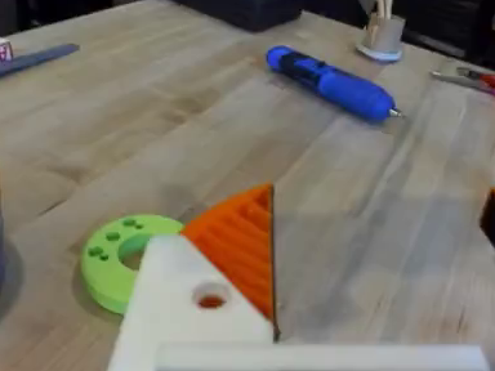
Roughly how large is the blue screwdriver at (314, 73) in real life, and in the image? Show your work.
Real size ≈ 21.4 cm
Opposite edges: (268, 50), (400, 116)
Apparent size = √((400 - 268)² + (116 - 50)²) = 148 px
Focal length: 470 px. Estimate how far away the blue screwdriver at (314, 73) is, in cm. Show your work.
Distance = focal length · real size / apparent size = 470 · 21.4 / 148 = 68.0 cm
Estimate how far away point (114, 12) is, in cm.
79.9
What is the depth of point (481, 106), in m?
0.73
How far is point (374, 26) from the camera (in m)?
0.80
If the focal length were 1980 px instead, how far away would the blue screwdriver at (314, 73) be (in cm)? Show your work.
Distance = focal length · real size / apparent size = 1980 · 21.4 / 148 = 286.3 cm
